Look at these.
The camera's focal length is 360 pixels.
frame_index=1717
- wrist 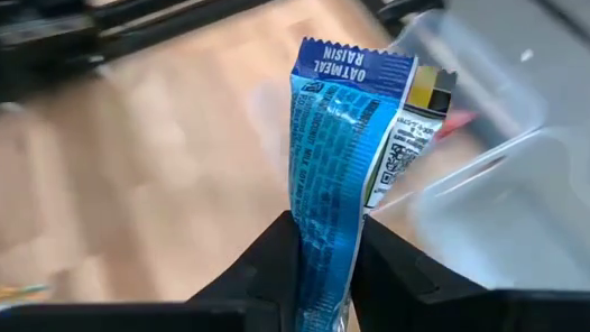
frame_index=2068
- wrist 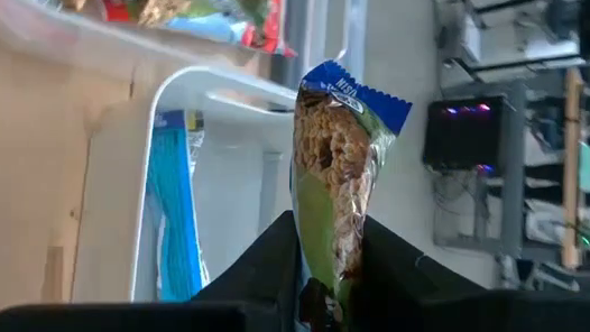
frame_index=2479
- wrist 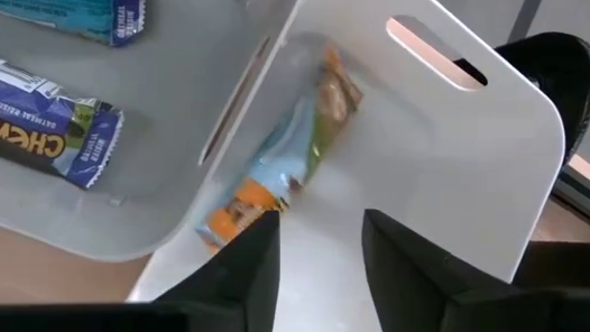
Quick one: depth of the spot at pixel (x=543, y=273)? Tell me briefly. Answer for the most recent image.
Looks like 21.5 centimetres.

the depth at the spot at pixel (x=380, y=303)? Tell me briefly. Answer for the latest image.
8.8 centimetres or so.

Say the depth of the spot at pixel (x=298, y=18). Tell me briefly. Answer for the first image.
44.0 centimetres or so.

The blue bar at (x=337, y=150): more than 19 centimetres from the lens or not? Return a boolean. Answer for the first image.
false

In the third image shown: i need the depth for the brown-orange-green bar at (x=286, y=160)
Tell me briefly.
Close to 18.1 centimetres.

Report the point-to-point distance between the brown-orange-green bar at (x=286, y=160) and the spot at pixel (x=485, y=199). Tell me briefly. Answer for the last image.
Somewhere around 10.1 centimetres.

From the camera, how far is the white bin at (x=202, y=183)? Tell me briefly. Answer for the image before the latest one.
24.1 centimetres, roughly.

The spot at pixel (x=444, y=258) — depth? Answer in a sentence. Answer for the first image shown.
I'd say 30.5 centimetres.

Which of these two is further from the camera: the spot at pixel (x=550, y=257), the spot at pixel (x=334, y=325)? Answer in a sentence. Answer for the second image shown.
The spot at pixel (x=550, y=257) sits farther back.

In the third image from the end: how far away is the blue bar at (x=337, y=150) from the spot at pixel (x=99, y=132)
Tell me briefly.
About 36.6 centimetres, straight-line.

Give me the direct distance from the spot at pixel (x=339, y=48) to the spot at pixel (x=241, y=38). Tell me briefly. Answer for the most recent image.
About 5.3 centimetres, straight-line.

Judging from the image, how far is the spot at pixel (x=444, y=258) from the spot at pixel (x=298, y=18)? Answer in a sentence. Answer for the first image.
I get 31.4 centimetres.

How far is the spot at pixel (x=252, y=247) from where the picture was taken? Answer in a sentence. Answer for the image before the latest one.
It's roughly 7.9 centimetres from the lens.

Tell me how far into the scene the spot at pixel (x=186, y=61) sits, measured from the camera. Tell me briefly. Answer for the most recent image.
18.7 centimetres from the camera.

